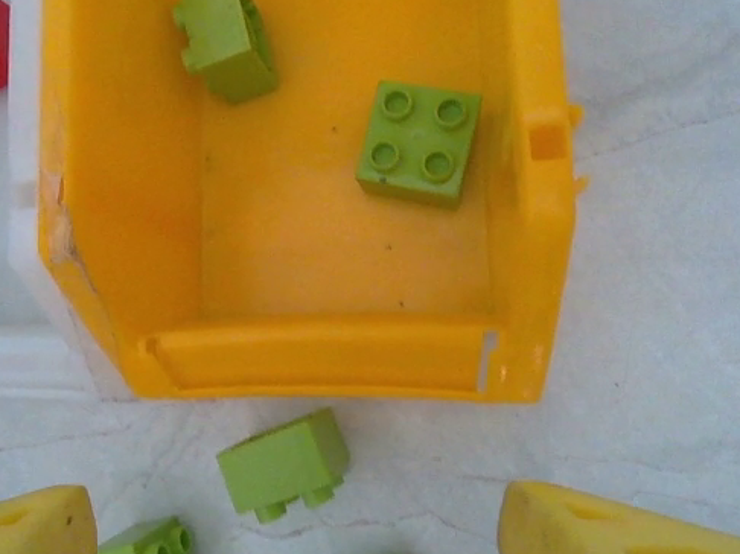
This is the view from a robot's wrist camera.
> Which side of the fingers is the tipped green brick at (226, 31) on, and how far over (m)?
0.021 m left to line up with the tipped green brick at (226, 31).
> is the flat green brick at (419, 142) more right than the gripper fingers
Yep.
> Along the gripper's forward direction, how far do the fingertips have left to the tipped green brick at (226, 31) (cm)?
Approx. 13.4 cm.
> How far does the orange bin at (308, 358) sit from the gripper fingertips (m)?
I'd put it at 0.073 m.
